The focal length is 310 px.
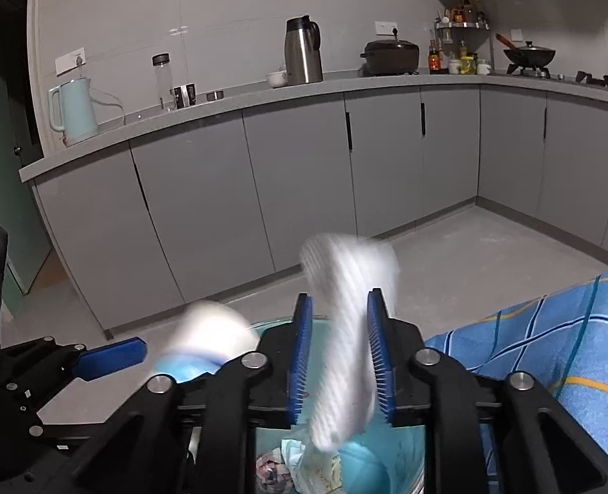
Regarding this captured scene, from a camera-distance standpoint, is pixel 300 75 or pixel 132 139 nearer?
pixel 132 139

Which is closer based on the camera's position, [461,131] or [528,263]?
[528,263]

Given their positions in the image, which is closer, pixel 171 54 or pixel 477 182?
pixel 171 54

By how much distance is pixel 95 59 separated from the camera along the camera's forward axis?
3.520 ft

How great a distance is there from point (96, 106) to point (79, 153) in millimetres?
626

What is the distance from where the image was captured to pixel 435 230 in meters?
1.527

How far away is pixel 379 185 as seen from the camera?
1.328 metres

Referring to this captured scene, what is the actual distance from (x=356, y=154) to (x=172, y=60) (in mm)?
1018

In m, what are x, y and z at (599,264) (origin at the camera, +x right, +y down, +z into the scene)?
(1.370, 0.121, 0.978)

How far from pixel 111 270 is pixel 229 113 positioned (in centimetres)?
71.1

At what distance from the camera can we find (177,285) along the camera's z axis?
1.150 m

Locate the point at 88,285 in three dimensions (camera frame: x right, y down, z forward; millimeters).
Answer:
(-831, 164, 994)

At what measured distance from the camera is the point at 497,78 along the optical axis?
118.4cm

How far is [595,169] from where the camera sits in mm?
882

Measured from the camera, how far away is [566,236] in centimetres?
114.9

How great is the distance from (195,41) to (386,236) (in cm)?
137.4

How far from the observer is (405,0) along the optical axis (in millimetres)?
1497
